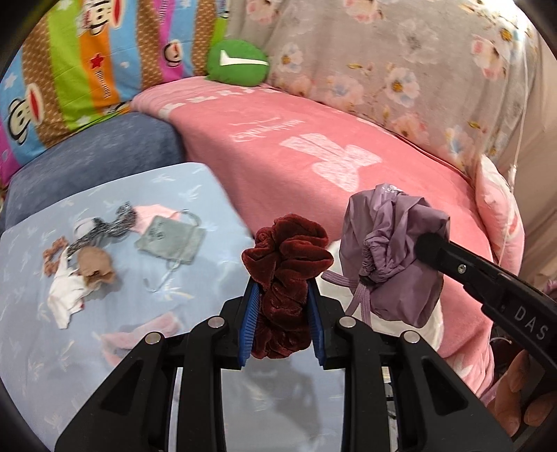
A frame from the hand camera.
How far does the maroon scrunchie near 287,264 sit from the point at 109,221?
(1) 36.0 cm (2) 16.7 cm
(1) 36.0 cm

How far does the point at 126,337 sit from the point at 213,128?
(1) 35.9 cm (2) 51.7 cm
(2) 51.7 cm

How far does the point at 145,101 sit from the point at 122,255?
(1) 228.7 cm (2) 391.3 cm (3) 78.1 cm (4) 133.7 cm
(3) 78.1 cm

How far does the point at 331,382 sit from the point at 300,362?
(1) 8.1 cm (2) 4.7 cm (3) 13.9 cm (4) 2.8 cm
(2) 4.7 cm

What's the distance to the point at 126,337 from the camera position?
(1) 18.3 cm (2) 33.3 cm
(1) 18.3 cm

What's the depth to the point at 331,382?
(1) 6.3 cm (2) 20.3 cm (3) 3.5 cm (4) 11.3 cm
(2) 20.3 cm

